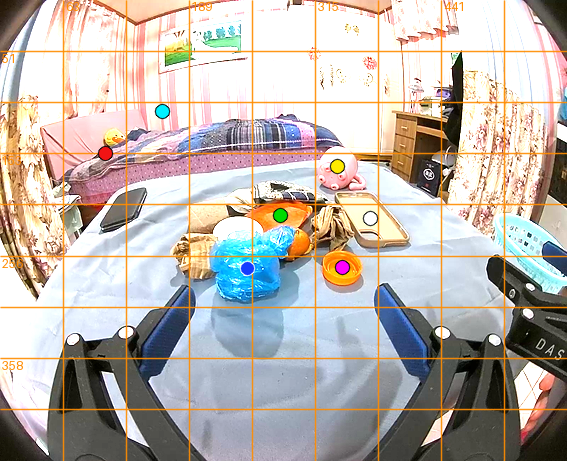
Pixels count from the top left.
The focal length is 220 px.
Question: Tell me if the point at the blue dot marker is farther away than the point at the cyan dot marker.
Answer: no

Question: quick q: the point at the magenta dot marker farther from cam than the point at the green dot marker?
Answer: no

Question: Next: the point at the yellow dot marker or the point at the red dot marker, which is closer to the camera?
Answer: the point at the yellow dot marker

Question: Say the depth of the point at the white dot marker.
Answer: 309 millimetres

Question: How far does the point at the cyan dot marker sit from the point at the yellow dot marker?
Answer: 3318 millimetres

